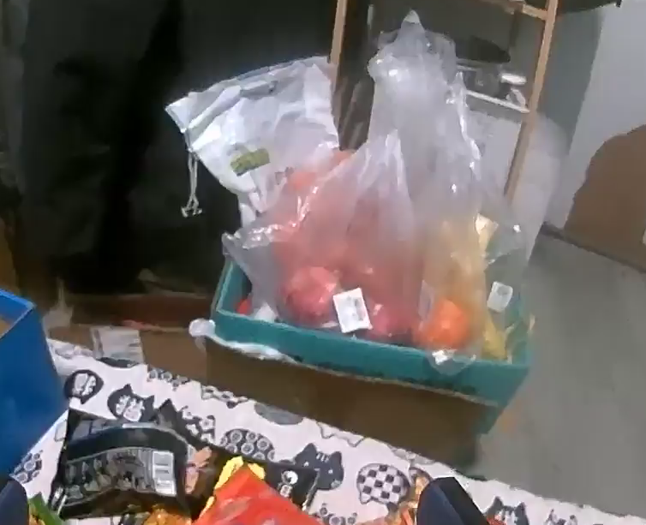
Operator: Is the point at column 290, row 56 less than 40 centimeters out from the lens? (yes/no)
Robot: No.
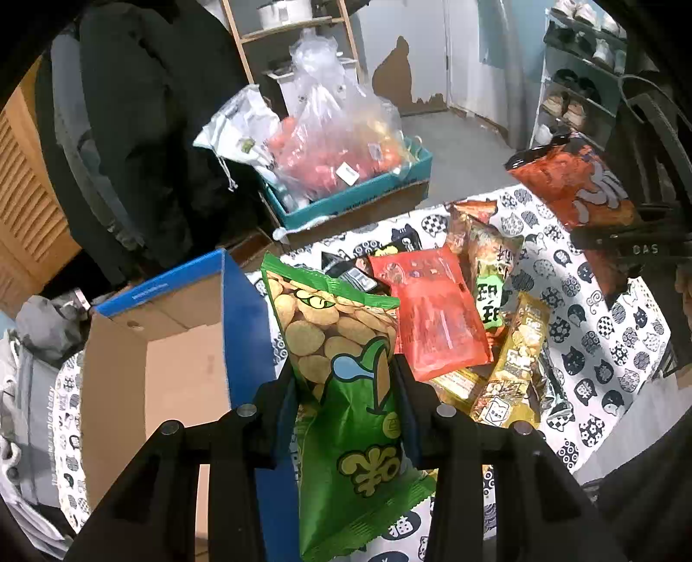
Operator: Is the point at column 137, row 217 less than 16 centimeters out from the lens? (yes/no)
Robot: No.
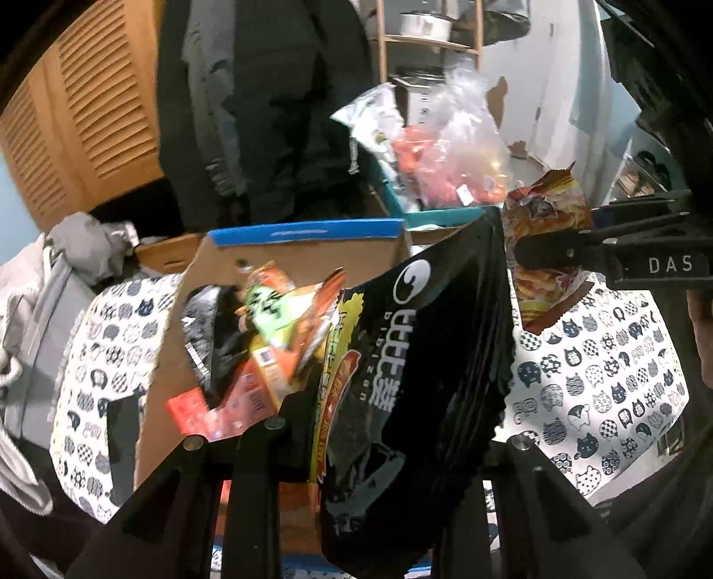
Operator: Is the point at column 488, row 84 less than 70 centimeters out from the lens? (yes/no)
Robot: Yes.
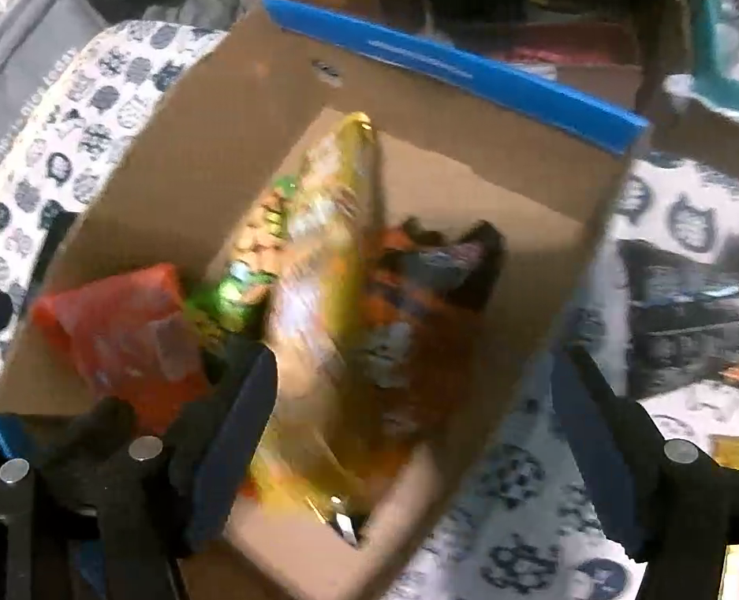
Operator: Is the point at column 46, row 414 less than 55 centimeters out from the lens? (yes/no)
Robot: Yes.
